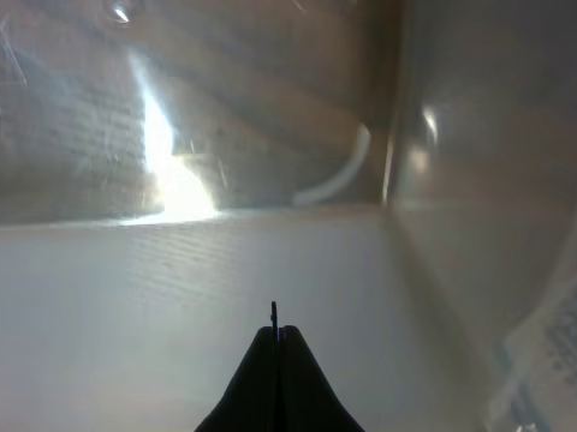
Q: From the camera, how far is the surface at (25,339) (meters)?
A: 0.201
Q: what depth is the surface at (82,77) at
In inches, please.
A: 5.1
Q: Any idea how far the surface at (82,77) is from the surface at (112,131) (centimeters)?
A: 2.0
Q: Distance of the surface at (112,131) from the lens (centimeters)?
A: 13.9
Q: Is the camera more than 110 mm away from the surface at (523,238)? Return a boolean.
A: true
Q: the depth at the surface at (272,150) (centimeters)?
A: 14.4
